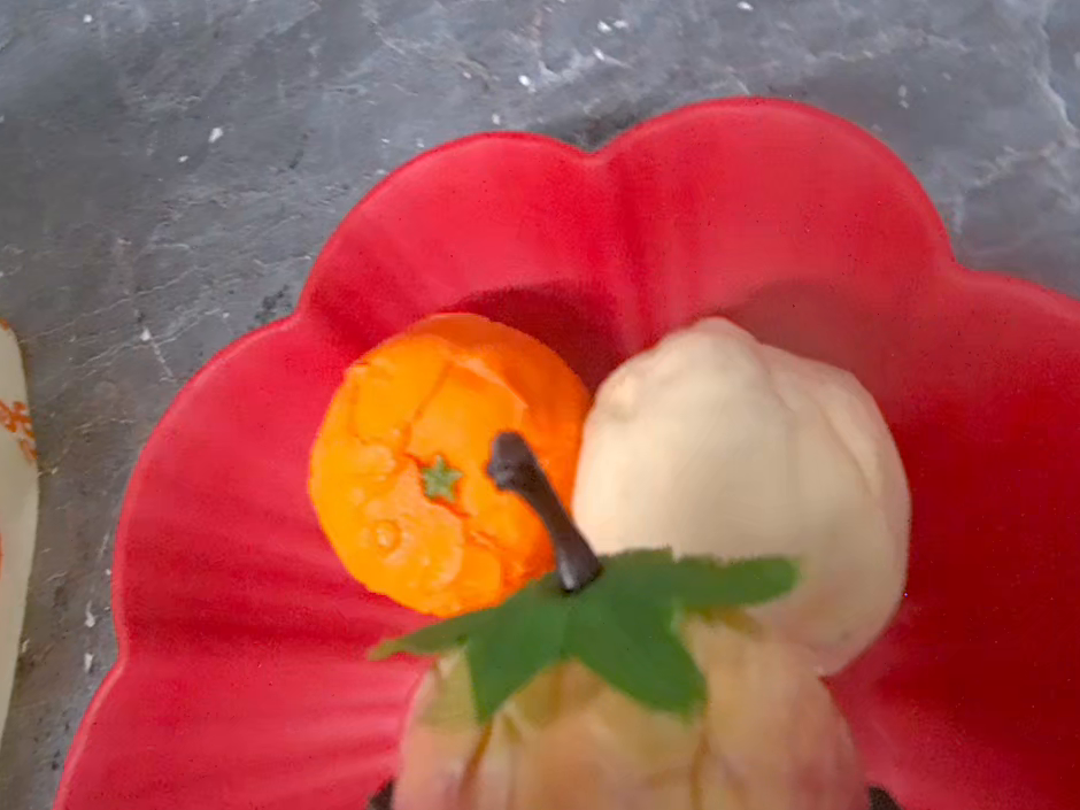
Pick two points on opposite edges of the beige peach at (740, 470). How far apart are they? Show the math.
Actual size ~ 6.9 cm
Endpoints: (601, 389), (907, 569)
Size in pixels = sqrt((907 - 601)**2 + (569 - 389)**2) = 355 px
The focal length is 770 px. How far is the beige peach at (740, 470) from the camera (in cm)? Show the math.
Depth = focal length * actual size / size in pixels = 770 * 6.9 / 355 = 15.0 cm
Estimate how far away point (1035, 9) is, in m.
0.217
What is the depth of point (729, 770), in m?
0.068
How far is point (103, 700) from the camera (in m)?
0.184
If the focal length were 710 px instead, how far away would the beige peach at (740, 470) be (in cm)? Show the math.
Depth = focal length * actual size / size in pixels = 710 * 6.9 / 355 = 13.8 cm
